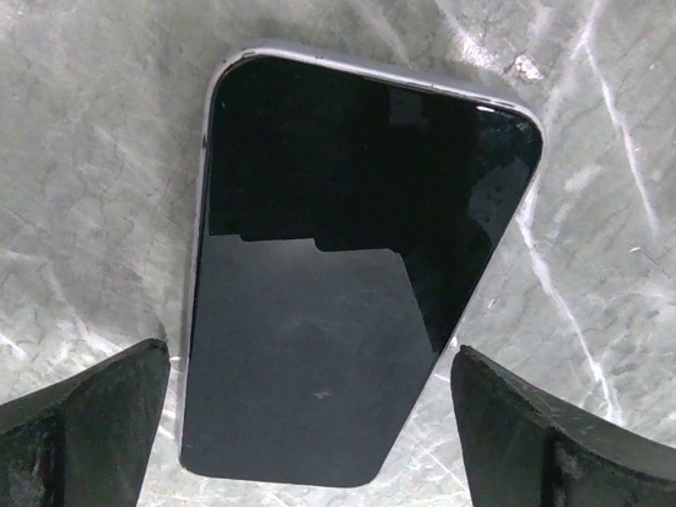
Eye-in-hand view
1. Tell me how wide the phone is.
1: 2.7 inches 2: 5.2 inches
1
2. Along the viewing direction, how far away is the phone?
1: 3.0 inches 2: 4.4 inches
2
